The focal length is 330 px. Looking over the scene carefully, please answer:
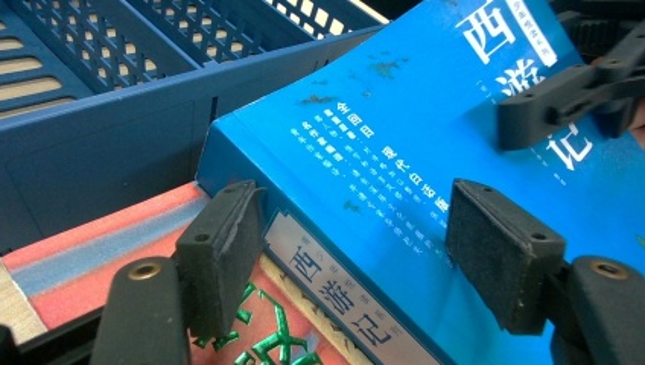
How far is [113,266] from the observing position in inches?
3.64

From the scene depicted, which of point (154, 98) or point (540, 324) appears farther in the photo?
point (154, 98)

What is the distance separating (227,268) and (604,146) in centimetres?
21.0

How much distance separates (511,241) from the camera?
0.206 feet

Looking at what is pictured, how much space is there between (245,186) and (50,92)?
0.673ft

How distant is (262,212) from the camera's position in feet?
0.307

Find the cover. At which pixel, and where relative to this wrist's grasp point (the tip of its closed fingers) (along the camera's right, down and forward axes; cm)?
(425, 114), offset (3.2, -3.5, 2.1)

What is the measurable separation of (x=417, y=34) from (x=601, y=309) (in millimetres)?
132

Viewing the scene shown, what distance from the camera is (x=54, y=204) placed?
0.118m

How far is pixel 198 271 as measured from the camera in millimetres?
69

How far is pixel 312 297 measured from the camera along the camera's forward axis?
107 millimetres

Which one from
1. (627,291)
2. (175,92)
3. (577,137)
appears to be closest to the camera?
(627,291)

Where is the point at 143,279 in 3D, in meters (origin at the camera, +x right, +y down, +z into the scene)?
(-0.034, 0.019, 0.063)

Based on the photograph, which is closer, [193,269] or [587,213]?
[193,269]

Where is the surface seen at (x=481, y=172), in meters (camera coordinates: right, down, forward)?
(0.065, -0.004, 0.135)

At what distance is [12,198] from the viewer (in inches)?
4.12

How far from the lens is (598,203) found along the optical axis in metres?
0.162

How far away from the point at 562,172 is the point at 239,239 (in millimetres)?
158
